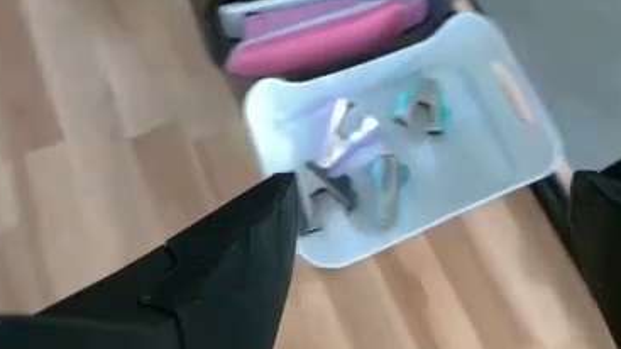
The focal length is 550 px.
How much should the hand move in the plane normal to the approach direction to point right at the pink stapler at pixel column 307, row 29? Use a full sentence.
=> Aligning the claw with the pink stapler at pixel column 307, row 29 in the gripper's frame takes 7.6 centimeters left and 4.4 centimeters down.
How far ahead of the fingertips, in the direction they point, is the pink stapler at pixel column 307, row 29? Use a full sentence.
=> In the pointing direction, the distance still to close between the jaws and the pink stapler at pixel column 307, row 29 is 32.3 centimeters.
